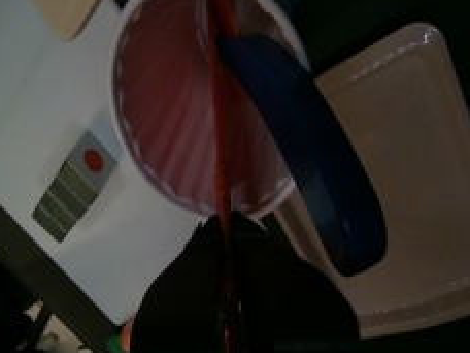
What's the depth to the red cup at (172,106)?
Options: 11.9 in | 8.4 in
8.4 in
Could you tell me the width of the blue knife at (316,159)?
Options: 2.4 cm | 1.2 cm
2.4 cm
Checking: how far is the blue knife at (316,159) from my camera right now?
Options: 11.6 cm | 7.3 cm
11.6 cm
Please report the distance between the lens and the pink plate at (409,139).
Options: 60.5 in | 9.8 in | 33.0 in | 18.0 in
9.8 in
